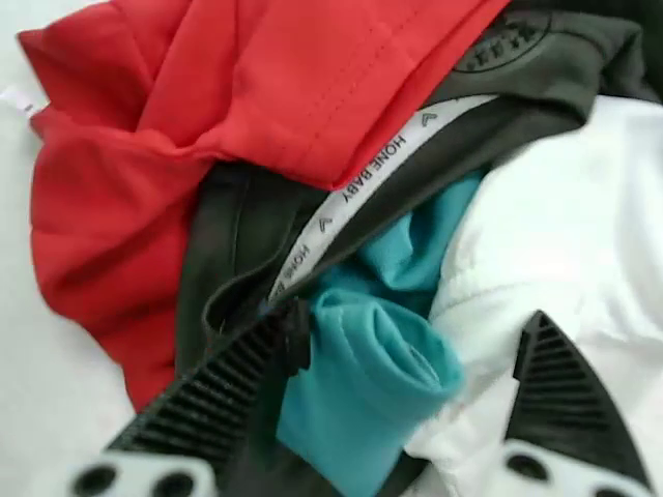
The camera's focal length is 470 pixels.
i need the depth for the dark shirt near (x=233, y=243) 7.2 inches
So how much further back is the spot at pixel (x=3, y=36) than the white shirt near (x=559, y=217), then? 3.5 inches
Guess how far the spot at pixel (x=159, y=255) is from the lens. 8.0 inches
